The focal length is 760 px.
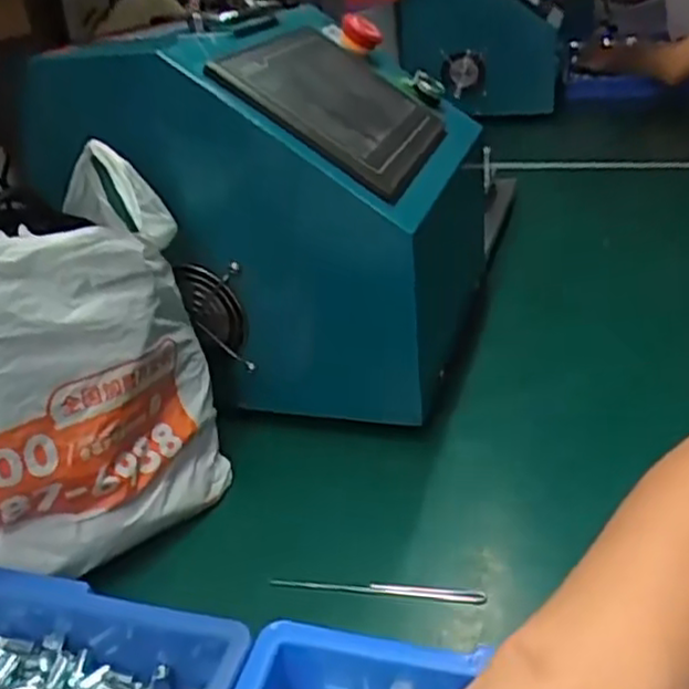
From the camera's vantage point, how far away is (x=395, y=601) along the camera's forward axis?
43.4 centimetres

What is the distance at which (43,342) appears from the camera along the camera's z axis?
402 mm

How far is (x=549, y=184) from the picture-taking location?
3.566 ft

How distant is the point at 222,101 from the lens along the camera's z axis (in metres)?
0.488

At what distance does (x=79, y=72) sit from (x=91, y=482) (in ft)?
0.891

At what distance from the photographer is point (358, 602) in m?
0.437

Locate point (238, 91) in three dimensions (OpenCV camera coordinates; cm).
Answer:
(-6.9, -16.4, 49.5)

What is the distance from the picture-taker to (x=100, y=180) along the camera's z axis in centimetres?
52.6

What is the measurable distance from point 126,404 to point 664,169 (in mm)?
947

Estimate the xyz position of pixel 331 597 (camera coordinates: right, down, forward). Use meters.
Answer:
(-0.008, 0.149, 0.444)

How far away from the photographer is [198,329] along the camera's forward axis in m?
0.571

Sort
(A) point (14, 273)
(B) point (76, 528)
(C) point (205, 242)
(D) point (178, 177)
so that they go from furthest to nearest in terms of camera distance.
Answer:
(C) point (205, 242)
(D) point (178, 177)
(B) point (76, 528)
(A) point (14, 273)

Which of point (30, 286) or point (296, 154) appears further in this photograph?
point (296, 154)

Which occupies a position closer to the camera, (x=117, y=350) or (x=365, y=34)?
(x=117, y=350)

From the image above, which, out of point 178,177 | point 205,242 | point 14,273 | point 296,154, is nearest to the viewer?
point 14,273

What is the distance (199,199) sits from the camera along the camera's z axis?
588 millimetres

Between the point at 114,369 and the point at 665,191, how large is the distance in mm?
919

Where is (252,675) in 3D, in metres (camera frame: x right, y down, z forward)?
(-0.043, 0.155, 0.352)

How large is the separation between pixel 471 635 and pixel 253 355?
0.276 metres

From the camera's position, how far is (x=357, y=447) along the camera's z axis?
585 millimetres

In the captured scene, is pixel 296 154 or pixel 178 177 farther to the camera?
pixel 178 177

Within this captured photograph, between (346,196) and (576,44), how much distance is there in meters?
1.612

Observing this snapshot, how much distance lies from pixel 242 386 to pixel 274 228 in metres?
0.128
